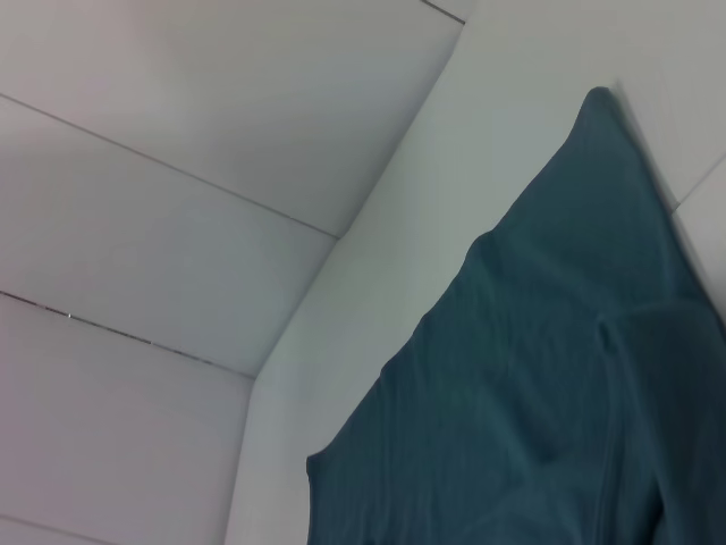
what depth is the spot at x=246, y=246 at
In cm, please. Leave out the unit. 118.7
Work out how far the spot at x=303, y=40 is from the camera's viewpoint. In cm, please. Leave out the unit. 94.7
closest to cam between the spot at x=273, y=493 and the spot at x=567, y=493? spot at x=567, y=493
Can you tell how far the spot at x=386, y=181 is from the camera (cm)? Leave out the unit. 102.5
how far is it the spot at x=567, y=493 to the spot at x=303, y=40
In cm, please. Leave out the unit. 74.4
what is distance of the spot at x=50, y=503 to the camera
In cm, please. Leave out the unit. 106.0
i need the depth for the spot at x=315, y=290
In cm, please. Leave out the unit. 120.0
